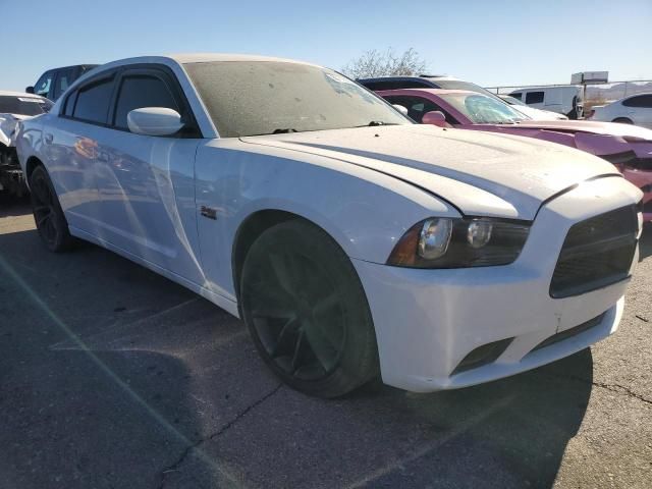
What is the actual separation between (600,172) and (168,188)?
218 centimetres

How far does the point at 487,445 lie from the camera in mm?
2055

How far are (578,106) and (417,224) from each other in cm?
1735

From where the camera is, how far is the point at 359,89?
3.87m

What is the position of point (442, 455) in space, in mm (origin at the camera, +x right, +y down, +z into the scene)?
(448, 812, 2010)

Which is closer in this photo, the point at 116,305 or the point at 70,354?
the point at 70,354

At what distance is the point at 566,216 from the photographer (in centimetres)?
193

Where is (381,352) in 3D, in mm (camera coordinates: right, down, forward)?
(215, 419, 2023)

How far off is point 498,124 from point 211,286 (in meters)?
3.72

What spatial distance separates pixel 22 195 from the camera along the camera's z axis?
24.1ft

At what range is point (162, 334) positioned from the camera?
3111 mm

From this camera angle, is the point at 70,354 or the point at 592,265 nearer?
the point at 592,265

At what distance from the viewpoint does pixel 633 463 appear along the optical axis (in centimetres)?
194

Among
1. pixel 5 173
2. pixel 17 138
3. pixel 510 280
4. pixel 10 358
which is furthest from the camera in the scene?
pixel 5 173

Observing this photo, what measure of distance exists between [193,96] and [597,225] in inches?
85.0

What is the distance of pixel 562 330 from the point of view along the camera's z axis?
2043 millimetres

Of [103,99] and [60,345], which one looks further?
[103,99]

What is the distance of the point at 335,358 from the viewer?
2.24 meters

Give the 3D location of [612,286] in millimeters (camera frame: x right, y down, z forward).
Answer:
(1184, 175, 2162)

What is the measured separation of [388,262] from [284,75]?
6.45ft

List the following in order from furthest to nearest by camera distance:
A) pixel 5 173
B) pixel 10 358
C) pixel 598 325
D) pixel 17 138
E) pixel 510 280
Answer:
pixel 5 173
pixel 17 138
pixel 10 358
pixel 598 325
pixel 510 280

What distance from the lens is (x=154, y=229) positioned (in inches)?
126

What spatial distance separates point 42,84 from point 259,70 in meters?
11.9
